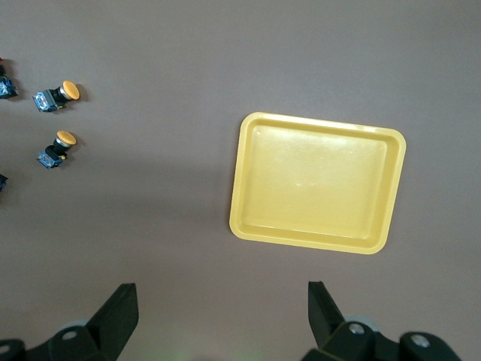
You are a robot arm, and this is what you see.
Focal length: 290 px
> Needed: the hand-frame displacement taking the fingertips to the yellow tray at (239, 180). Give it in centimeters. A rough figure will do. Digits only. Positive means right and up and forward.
[+1, +1, +44]
